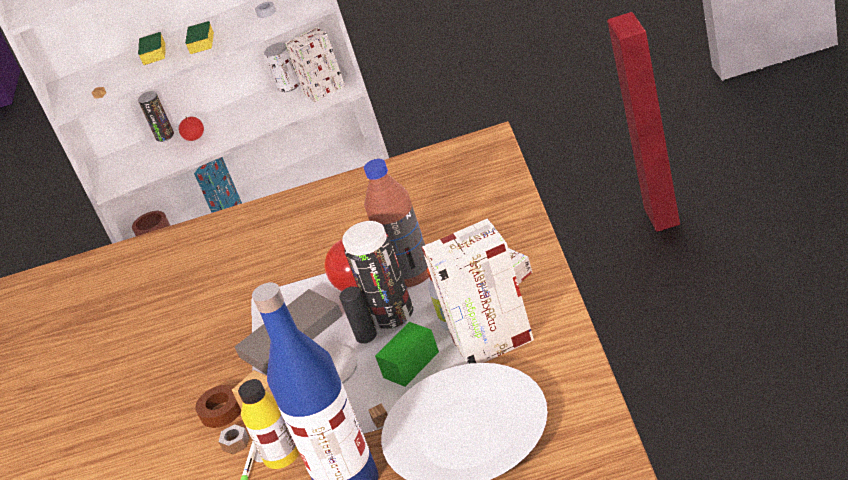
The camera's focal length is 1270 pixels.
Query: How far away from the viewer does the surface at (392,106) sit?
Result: ~3.82 m
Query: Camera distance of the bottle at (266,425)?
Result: ~1.52 m
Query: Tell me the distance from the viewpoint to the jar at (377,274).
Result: ~1.66 m
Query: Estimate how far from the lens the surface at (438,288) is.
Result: ~1.58 m
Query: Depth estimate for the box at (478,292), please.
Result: ~1.56 m
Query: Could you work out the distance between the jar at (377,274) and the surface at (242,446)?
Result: ~0.28 m
